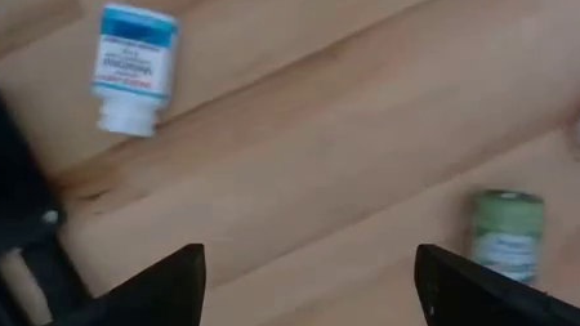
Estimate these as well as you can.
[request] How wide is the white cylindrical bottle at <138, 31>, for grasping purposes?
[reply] 0.049 m
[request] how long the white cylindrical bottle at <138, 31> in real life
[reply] 0.082 m
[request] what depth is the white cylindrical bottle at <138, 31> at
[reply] 0.274 m
